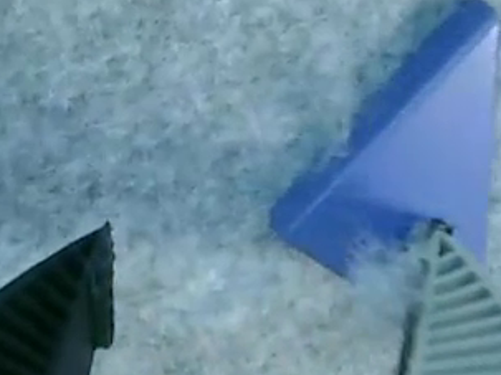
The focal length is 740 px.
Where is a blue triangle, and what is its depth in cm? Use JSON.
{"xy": [414, 147], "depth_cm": 11.6}
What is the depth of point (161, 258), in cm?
13.0
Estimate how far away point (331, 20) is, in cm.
11.1
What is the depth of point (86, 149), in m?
0.12
